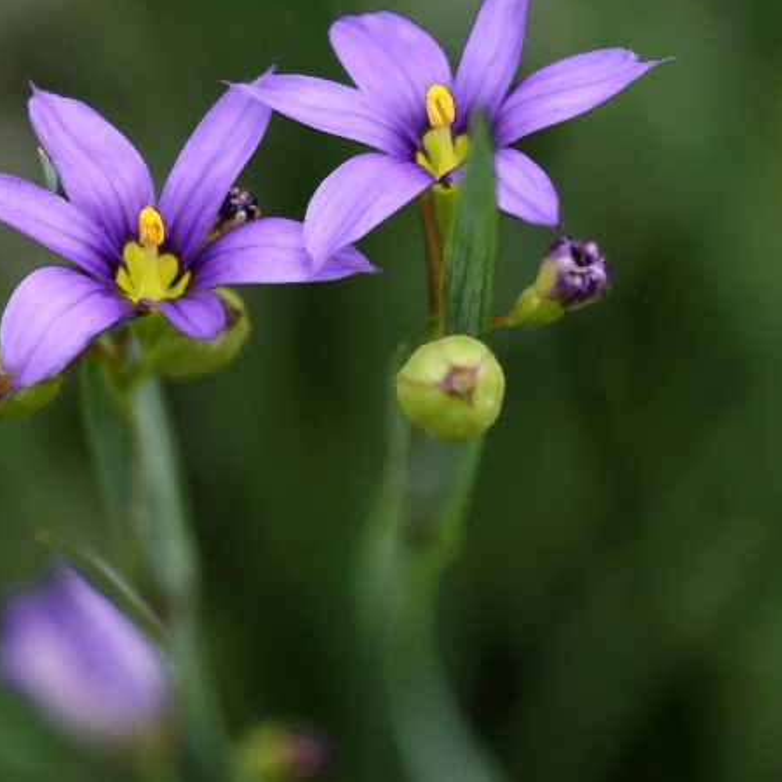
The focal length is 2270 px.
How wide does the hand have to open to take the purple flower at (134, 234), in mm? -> 15 mm
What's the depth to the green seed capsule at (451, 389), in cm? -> 9.3 cm
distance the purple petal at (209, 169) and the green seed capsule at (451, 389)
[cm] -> 1.4 cm
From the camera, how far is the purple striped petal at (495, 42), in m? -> 0.098 m
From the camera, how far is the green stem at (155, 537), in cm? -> 10.7 cm
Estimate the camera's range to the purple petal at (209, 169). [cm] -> 9.7 cm
